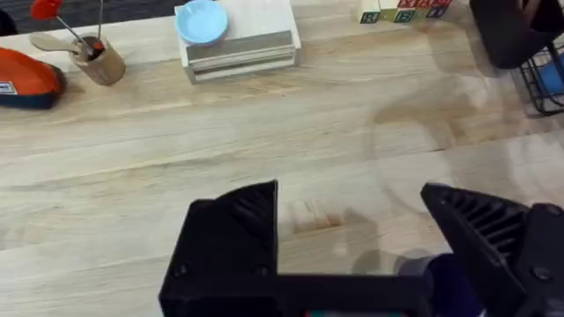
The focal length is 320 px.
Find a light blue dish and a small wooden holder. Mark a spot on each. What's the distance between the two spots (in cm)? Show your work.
Light blue dish: at (200, 21), depth ~ 49.2 cm
Small wooden holder: at (104, 69), depth ~ 49.8 cm
Difference across the image ~ 16.7 cm
Depth difference = 49.8 - 49.2 = 0.6 cm
Distance = sqrt(difference across the image**2 + depth difference**2) = sqrt(16.7**2 + 0.6**2) = 16.7 cm
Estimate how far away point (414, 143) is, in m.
0.513
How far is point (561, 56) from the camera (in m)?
0.553
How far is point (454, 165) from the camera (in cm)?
50.3
